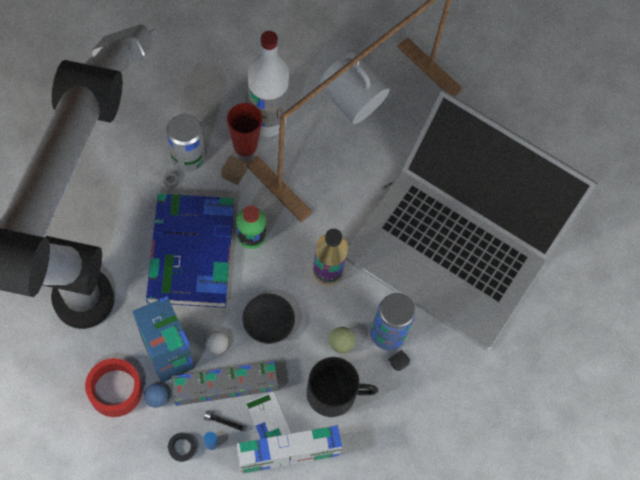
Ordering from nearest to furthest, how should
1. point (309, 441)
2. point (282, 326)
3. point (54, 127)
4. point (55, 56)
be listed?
point (54, 127), point (309, 441), point (282, 326), point (55, 56)

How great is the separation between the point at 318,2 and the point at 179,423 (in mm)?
932

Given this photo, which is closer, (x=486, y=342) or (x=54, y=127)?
(x=54, y=127)

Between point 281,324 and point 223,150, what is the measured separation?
378mm

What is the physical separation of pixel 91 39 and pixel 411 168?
0.71 meters

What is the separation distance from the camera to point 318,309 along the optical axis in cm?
202.6

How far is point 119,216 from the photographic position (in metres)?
2.08

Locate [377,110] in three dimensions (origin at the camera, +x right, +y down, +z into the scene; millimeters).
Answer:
(116, -262, 2192)

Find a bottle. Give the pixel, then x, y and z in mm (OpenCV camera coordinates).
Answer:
(330, 257), at (19, 31, 1922)

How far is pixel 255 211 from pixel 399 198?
305 millimetres

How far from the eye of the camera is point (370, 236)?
81.67 inches

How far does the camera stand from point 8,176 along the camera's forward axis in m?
2.09

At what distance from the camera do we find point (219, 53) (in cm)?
222.2

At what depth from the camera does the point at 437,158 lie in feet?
6.81

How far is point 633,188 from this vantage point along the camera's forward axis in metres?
2.16

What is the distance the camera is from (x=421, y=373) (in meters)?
1.99

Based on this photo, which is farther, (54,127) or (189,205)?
(189,205)

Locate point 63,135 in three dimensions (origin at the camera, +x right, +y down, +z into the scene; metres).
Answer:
(-0.388, -0.158, 1.637)
